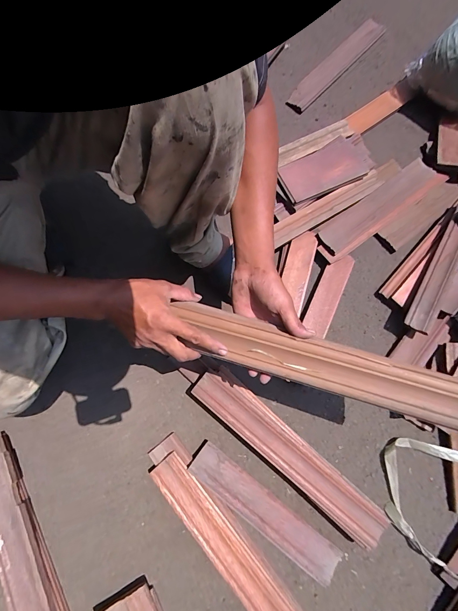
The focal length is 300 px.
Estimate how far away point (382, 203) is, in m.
0.688
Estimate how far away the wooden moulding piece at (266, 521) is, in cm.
54.5
